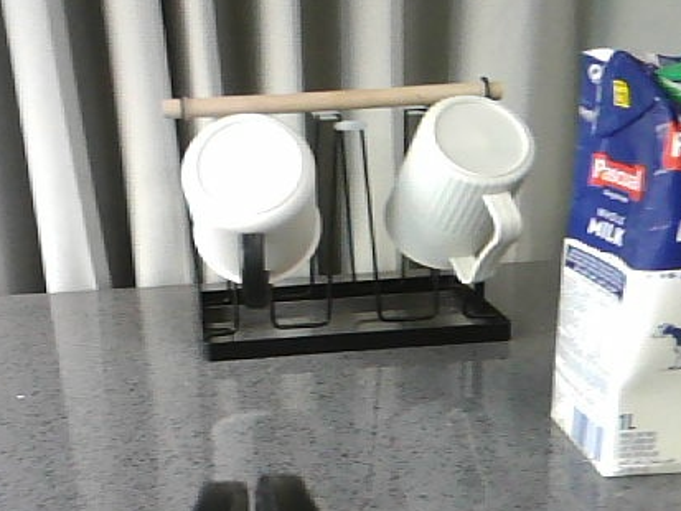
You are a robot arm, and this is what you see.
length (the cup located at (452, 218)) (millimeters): 119
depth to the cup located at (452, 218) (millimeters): 536
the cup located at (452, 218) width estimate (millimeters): 81
